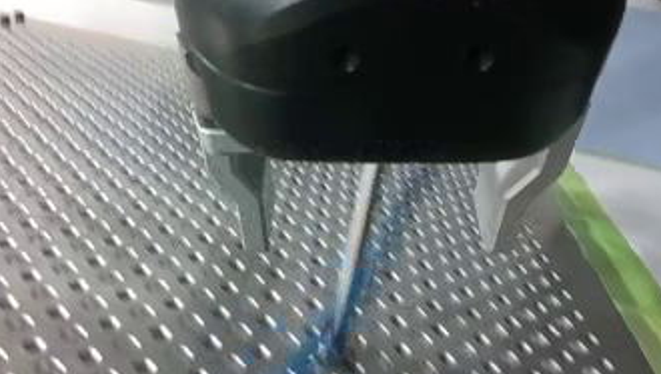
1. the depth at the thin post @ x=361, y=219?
~22.7 cm
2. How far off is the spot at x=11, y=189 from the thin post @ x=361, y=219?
~20.1 cm
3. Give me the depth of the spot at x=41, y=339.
~22.4 cm
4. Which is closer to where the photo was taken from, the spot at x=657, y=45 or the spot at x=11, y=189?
the spot at x=11, y=189
